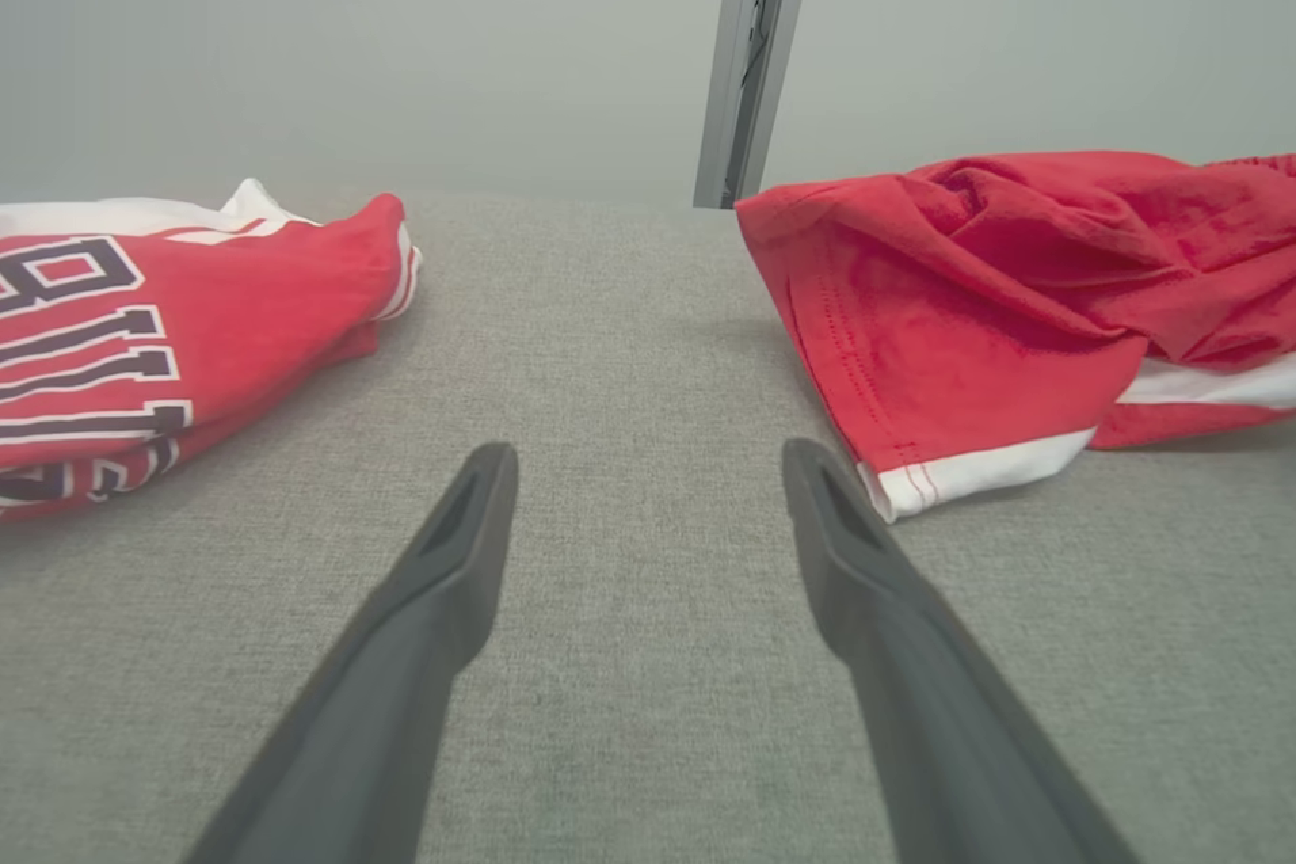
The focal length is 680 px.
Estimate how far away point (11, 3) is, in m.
0.552
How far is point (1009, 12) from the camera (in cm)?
61.9
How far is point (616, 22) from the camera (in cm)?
60.6
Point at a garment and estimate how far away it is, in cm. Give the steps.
Position in the image: (1044, 304)
Edge pixels: (1058, 153), (1134, 444)
Apparent size = √((1134 − 1058)² + (444 − 153)²) = 301 px
Real size ≈ 11.4 cm
Distance from the camera = focal length × real size / apparent size = 680 × 11.4 / 301 = 25.8 cm
